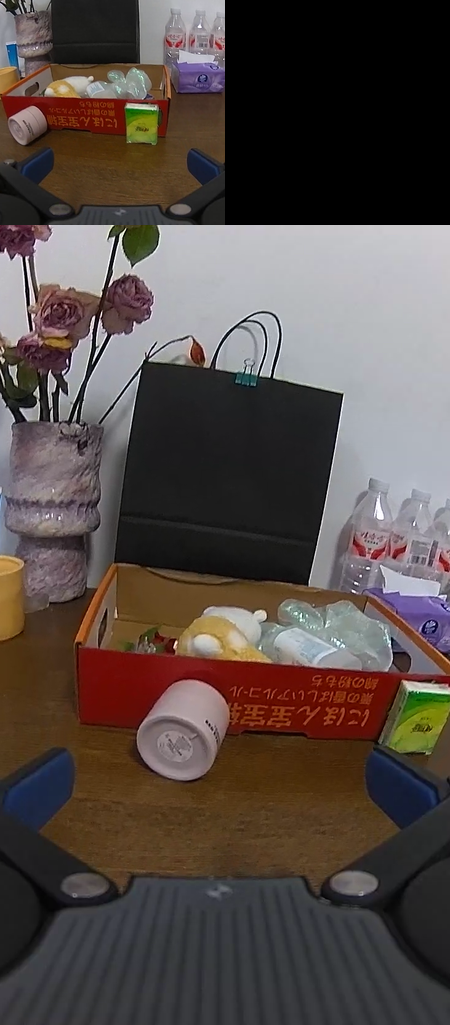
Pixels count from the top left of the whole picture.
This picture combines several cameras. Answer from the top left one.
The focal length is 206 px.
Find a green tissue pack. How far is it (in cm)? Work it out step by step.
Pixel: (142, 123)
Edges: (125, 123), (158, 124)
Size in pixels = √((158 − 125)² + (124 − 123)²) = 33 px
Physical size ≈ 5.1 cm
Distance from the camera = focal length × physical size ÷ size in pixels = 206 × 5.1 ÷ 33 = 31.8 cm
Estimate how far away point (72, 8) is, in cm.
53.4
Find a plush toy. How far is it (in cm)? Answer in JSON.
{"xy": [66, 87], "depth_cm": 39.9}
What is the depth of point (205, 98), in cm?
49.5
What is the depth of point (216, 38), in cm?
55.5
